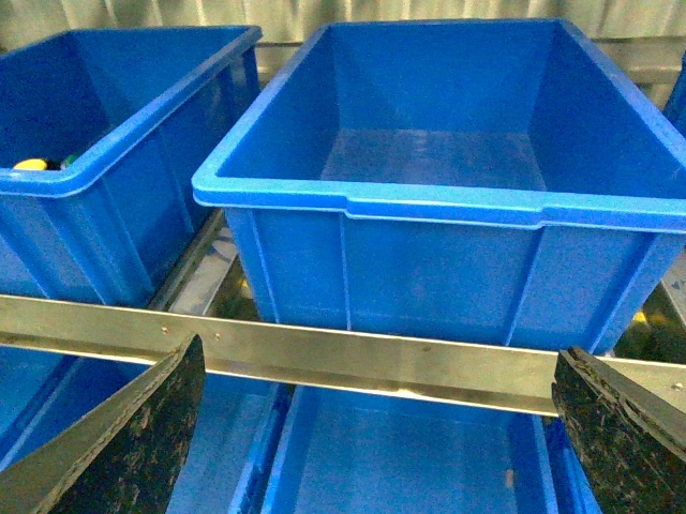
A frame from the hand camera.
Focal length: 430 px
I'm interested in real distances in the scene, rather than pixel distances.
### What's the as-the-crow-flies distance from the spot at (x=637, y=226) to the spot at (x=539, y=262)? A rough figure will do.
Close to 6 cm.

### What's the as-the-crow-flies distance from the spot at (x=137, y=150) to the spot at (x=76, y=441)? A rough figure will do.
Close to 40 cm.

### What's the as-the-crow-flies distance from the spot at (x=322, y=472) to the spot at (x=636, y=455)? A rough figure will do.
Close to 81 cm.

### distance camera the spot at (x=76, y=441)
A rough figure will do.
Approximately 7 cm.

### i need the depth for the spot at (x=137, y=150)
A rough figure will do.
Somewhere near 41 cm.

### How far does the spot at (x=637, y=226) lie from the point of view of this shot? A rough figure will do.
It's 26 cm away.

